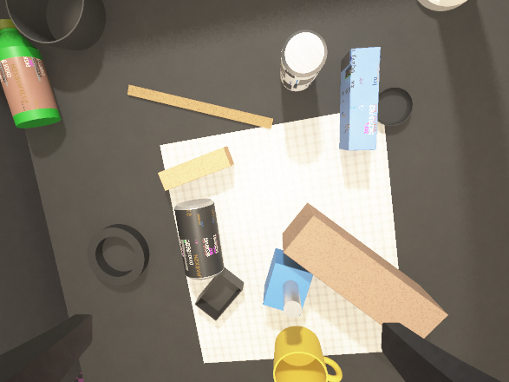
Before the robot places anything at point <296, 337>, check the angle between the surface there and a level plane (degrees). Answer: 88
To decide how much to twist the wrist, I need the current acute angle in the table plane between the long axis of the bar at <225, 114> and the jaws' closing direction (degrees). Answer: 13
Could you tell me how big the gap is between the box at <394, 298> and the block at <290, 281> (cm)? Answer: 0.5
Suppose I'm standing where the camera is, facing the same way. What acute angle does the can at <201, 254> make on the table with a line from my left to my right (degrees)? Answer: 83
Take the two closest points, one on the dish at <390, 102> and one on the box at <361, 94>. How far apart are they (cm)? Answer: 0.8
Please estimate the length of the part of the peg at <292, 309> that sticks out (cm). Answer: 6.4
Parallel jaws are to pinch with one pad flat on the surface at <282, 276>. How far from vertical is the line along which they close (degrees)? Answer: 1
